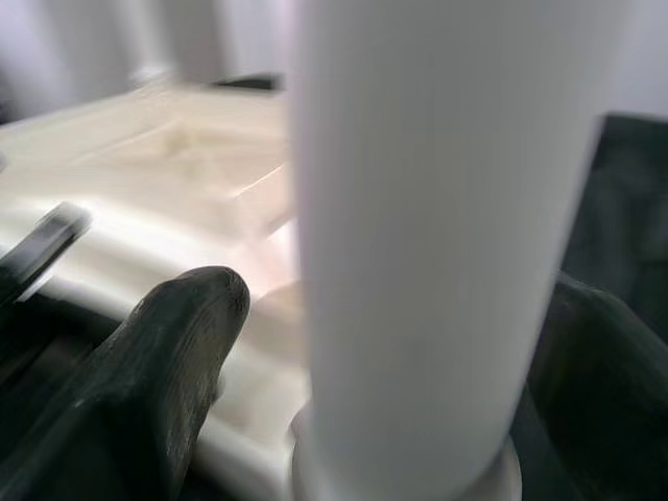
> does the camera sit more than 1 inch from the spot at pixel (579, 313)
yes
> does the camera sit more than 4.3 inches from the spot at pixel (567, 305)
no
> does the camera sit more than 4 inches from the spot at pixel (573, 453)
no
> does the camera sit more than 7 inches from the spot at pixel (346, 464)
no
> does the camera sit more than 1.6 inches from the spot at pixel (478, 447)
yes
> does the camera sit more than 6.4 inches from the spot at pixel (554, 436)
no
